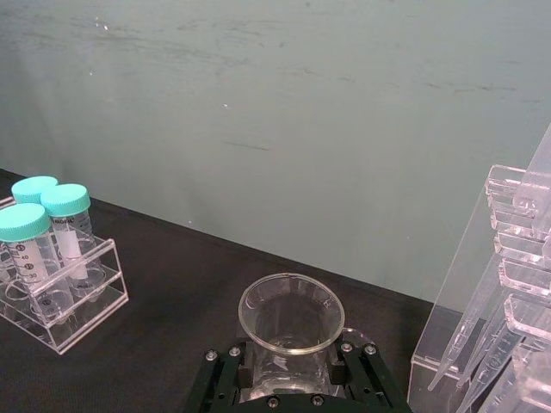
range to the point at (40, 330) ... 30.2 cm
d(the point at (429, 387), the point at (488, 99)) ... 47.9 cm
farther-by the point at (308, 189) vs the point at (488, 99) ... 23.9 cm
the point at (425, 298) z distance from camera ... 81.2 cm
